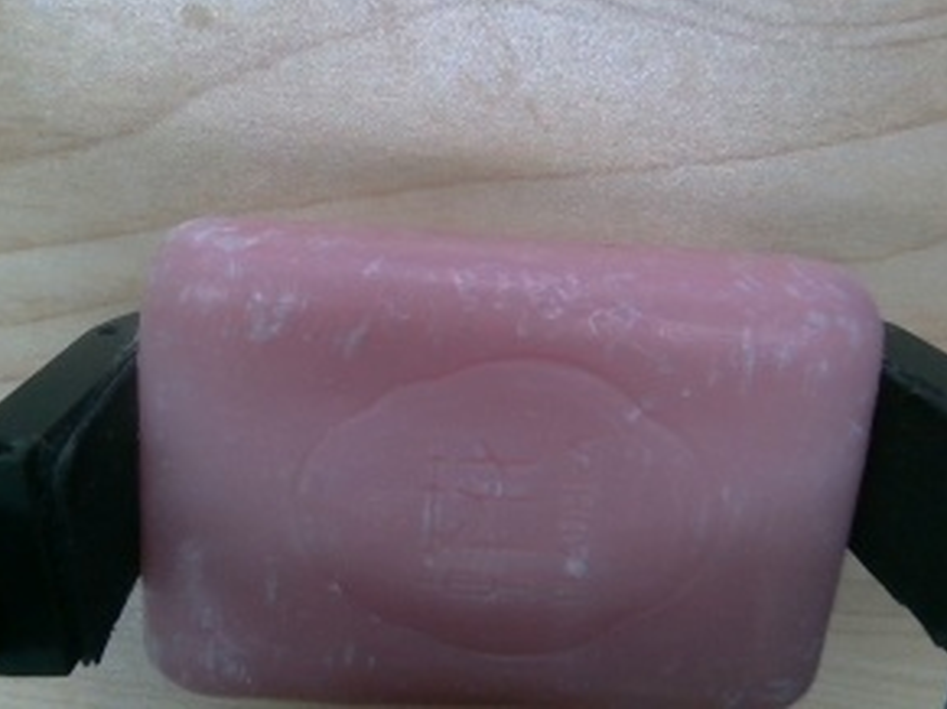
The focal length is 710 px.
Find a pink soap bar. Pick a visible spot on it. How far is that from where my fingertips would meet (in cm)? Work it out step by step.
Where the fingertips would meet: pixel (500, 359), depth ≈ 11.2 cm
Pink soap bar: pixel (506, 443), depth ≈ 6.6 cm
Ahead = object depth - fingertip depth = 6.6 - 11.2 = -4.6 cm
Right of the fingertips ≈ -0.3 cm
Down from the fingertips ≈ 0.5 cm
Distance = sqrt(ahead^2 + right^2 + down^2) = sqrt((-4.6)^2 + (-0.3)^2 + 0.5^2) = 4.6 cm
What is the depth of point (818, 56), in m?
0.092
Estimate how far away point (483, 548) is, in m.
0.068
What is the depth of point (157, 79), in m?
0.091
